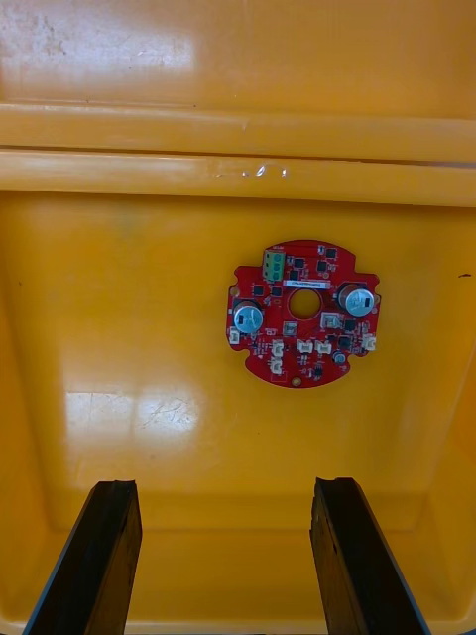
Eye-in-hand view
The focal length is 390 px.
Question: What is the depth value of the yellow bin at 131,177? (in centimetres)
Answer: 15.0 centimetres

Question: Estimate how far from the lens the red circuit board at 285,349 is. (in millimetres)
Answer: 237 millimetres

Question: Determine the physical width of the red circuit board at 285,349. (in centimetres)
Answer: 9.0 centimetres

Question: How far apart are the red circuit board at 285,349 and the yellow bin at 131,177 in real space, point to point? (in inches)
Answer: 5.3 inches

